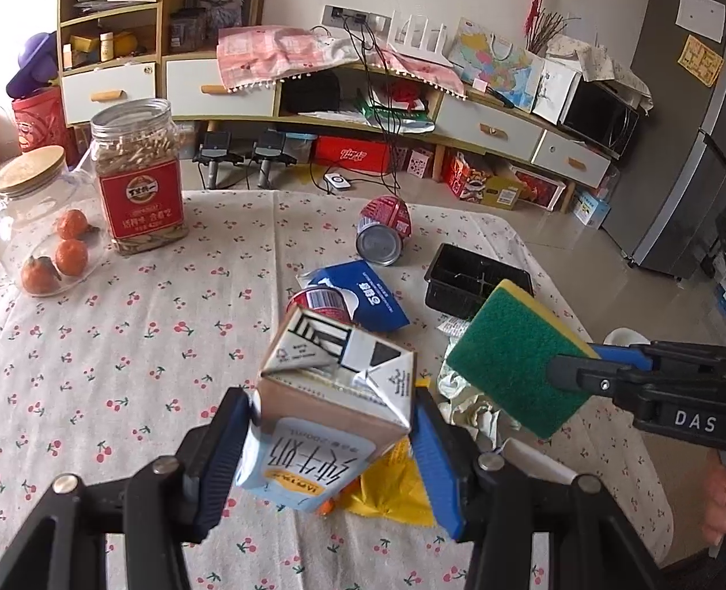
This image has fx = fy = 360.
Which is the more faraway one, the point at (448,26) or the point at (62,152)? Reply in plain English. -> Looking at the point at (448,26) and the point at (62,152), the one further back is the point at (448,26).
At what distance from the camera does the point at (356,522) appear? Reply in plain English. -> The estimated depth of the point at (356,522) from the camera is 20.8 centimeters.
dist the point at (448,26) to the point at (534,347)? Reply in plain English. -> Straight-line distance, the point at (448,26) to the point at (534,347): 143.7 centimeters.
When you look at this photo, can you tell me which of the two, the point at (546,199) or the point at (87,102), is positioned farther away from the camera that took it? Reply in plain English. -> Looking at the point at (546,199) and the point at (87,102), the one further back is the point at (546,199).
